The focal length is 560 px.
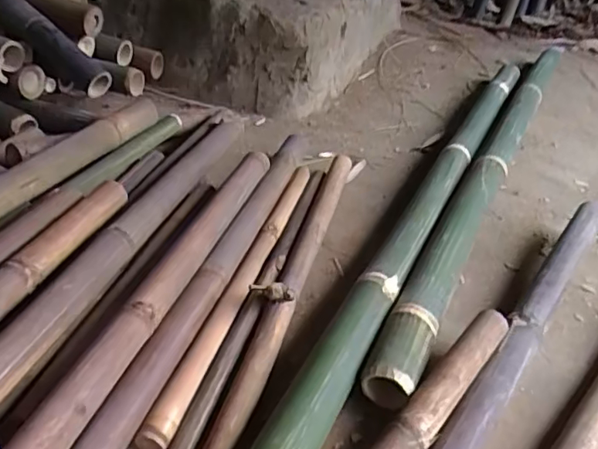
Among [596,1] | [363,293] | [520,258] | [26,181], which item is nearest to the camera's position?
[363,293]

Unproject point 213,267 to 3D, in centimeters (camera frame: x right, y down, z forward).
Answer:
(-12.2, 6.1, 79.7)

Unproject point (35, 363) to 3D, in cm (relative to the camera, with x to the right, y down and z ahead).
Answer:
(-31.1, 16.4, 65.3)

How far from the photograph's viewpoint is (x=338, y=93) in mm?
1346

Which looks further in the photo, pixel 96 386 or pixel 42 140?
pixel 42 140

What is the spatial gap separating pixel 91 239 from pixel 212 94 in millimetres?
702

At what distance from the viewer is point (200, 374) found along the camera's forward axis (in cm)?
68.0

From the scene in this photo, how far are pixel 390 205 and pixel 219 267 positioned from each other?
0.384m

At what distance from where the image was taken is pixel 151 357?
2.176 feet

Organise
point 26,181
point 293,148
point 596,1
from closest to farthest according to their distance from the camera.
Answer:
point 26,181
point 293,148
point 596,1

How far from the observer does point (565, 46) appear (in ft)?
5.346

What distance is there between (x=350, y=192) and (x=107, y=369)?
575 mm

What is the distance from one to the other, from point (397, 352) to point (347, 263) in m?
0.254

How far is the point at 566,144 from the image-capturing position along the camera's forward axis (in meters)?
1.270

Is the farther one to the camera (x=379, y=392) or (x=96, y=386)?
(x=379, y=392)

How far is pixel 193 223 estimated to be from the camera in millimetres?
823

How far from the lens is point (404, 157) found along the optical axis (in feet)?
3.923

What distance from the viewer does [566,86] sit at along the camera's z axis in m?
1.476

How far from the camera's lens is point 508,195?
43.08 inches

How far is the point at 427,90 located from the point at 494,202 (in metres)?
0.433

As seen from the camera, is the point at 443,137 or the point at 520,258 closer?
the point at 520,258

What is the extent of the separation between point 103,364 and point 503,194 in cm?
80.5

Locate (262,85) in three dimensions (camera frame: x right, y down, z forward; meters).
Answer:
(-0.085, -0.319, 1.284)
